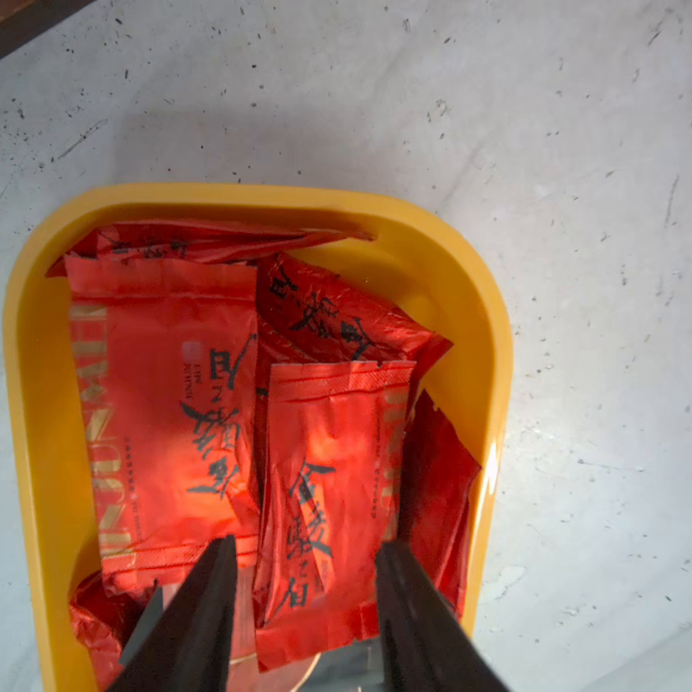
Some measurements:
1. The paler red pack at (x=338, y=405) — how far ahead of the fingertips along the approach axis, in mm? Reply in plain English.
Only counting the approach direction, the paler red pack at (x=338, y=405) is forward of the fingertip plane by 45 millimetres.
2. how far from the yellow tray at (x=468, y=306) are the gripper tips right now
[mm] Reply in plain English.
Measured from the fingertips, the yellow tray is 84 millimetres away.
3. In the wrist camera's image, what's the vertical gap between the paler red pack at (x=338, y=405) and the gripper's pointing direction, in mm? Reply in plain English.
Viewed through the wrist-mounted camera, the paler red pack at (x=338, y=405) is displaced vertically from the gripper's boresight by 12 millimetres up.
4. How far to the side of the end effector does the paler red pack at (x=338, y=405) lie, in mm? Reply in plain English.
Laterally, the paler red pack at (x=338, y=405) lies away from the gripper tips by 9 millimetres right.
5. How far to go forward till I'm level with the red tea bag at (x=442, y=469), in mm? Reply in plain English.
The along-axis distance from the fingertips to the red tea bag at (x=442, y=469) works out to 41 millimetres.
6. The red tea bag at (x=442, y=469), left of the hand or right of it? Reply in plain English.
To bring the tool in line with the red tea bag at (x=442, y=469), nudge it right.
